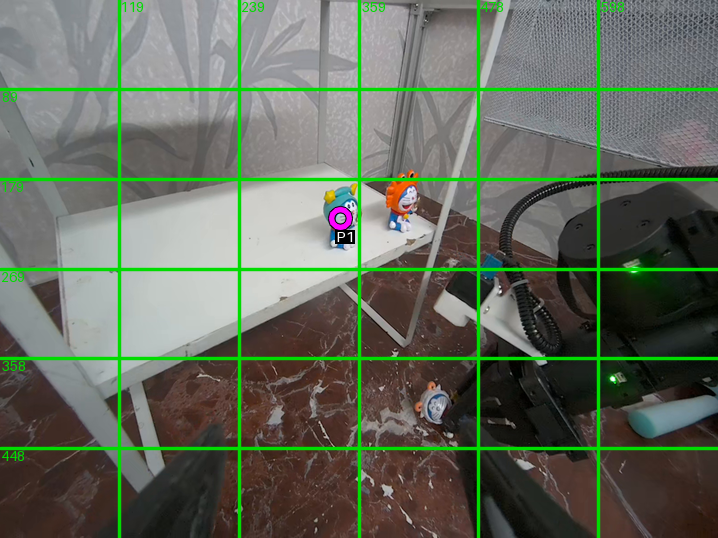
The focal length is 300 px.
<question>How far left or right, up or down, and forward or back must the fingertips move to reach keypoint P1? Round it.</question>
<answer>Right 0 centimetres; up 1 centimetre; forward 17 centimetres</answer>
